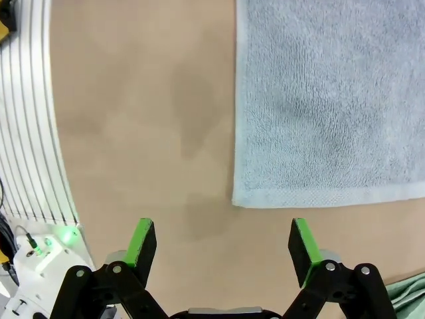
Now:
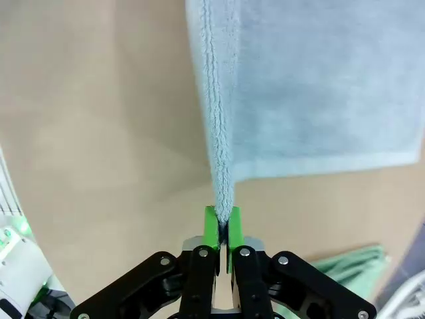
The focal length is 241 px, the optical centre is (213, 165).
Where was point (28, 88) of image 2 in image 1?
[109, 82]
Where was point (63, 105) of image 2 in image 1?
[159, 107]
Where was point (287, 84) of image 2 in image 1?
[404, 108]
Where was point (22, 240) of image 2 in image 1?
[65, 250]
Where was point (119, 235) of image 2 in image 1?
[206, 262]
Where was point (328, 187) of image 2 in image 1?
[418, 211]
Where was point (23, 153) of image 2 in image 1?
[93, 161]
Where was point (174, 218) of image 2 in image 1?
[275, 244]
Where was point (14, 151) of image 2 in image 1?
[80, 159]
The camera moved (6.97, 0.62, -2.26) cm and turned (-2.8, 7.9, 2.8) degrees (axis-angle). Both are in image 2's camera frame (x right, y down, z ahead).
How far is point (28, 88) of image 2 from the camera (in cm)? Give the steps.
Match in image 1: (109, 82)
Lens distortion: too large to triangulate
Estimated depth: about 16.7 cm
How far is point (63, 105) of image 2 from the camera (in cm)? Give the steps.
Match in image 1: (159, 107)
Lens distortion: too large to triangulate
Estimated depth: about 17.9 cm
